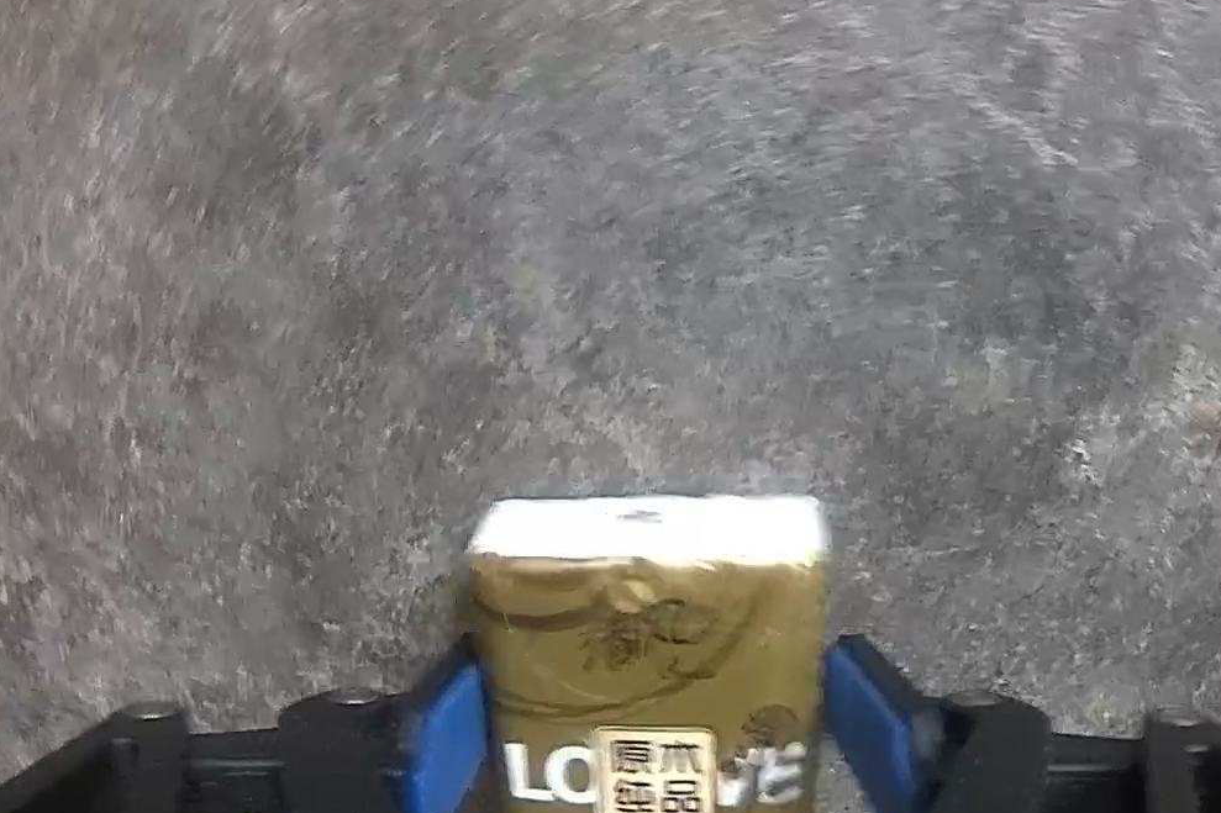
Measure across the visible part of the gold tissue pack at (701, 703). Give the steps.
True size: about 4.3 cm
Endpoints: (489, 703), (822, 703)
Size in the image = 822 - 489 = 333 px
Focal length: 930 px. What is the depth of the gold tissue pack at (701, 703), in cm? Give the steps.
Distance = focal length * true size / size in the image = 930 * 4.3 / 333 = 12.0 cm
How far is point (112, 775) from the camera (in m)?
0.07
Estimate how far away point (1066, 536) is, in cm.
15.3
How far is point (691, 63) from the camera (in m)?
0.13
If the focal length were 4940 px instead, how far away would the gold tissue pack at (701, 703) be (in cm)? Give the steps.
Distance = focal length * true size / size in the image = 4940 * 4.3 / 333 = 63.8 cm
